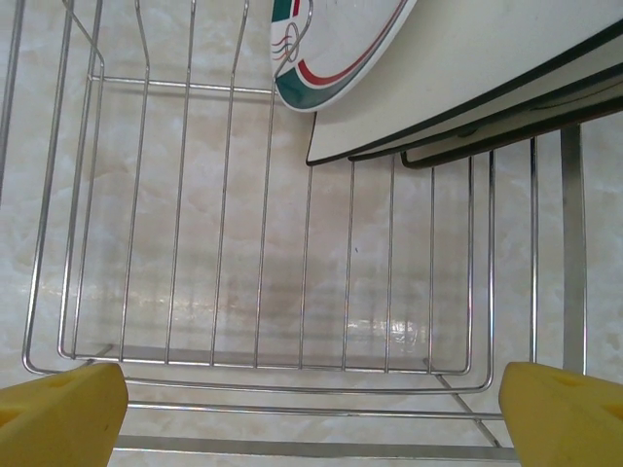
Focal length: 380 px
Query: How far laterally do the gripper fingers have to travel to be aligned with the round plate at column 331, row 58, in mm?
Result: right: 12
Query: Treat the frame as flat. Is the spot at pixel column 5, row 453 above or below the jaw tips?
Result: below
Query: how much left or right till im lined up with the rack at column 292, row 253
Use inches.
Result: left: 0.6
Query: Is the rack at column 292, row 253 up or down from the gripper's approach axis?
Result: down
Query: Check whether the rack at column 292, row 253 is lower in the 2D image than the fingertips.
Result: no
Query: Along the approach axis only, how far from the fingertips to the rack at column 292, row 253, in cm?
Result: 18.9
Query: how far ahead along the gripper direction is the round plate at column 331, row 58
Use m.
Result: 0.175
